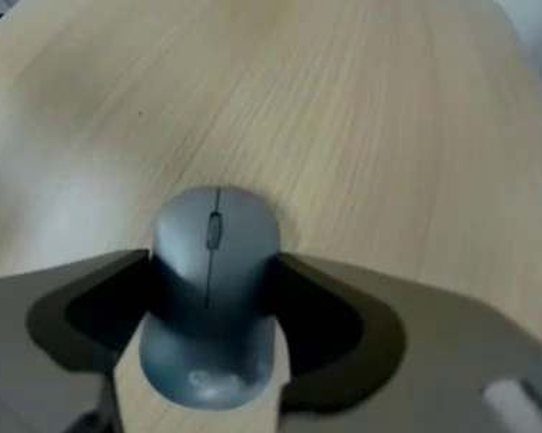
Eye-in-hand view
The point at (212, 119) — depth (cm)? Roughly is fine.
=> ~12 centimetres.
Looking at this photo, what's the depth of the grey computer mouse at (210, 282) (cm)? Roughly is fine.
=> ~8 centimetres.
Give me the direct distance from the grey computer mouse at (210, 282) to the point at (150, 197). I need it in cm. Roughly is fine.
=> ~6 centimetres.
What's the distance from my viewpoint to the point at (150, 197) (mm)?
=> ~110 millimetres.
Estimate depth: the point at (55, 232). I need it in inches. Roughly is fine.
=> ~4 inches.
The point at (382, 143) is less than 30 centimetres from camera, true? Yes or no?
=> Yes.
